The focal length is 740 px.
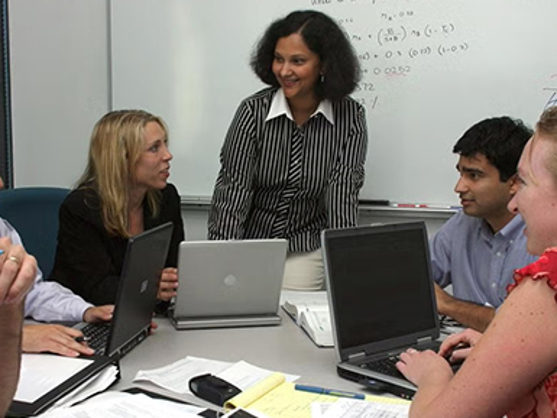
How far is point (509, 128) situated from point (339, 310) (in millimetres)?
1079

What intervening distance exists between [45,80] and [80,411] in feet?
8.58

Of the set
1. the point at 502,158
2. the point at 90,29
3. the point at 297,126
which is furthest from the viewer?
the point at 90,29

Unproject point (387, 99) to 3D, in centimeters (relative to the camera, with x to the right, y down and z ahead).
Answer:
(46, -47, 321)

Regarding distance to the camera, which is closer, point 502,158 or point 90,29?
point 502,158

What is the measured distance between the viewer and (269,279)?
2.10m

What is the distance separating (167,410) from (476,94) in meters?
2.14

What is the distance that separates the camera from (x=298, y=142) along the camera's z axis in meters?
2.95

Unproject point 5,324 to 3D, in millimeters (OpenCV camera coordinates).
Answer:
(-497, 211, 1323)

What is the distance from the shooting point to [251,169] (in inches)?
116

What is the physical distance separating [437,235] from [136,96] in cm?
172

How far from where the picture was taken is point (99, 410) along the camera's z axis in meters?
1.42

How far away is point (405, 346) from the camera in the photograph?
1845mm

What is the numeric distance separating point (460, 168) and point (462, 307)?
21.8 inches

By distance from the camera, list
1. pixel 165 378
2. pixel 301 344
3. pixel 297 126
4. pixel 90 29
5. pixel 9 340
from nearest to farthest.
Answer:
pixel 9 340 → pixel 165 378 → pixel 301 344 → pixel 297 126 → pixel 90 29

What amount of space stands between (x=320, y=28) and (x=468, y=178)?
0.91 meters

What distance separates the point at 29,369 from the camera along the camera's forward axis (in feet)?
5.26

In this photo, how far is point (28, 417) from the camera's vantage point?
4.54 ft

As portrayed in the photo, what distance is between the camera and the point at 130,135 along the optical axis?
2618mm

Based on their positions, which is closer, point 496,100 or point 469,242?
point 469,242

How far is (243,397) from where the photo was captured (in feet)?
4.88

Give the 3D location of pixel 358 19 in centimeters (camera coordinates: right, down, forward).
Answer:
(34, -81, 321)
